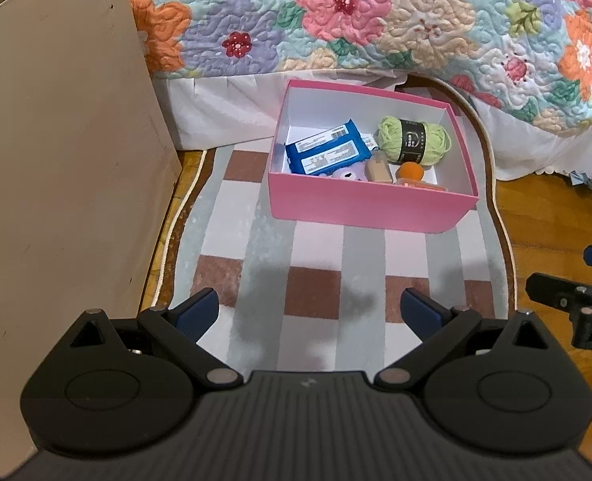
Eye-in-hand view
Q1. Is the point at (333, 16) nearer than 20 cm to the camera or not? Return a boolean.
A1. False

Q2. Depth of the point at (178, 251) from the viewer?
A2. ~40.4 cm

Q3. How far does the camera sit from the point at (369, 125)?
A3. ~49.1 cm

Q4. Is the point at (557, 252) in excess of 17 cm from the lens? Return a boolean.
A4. True

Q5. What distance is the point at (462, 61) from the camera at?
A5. ~33.9 cm

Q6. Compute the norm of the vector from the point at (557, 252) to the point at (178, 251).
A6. ~70.5 cm

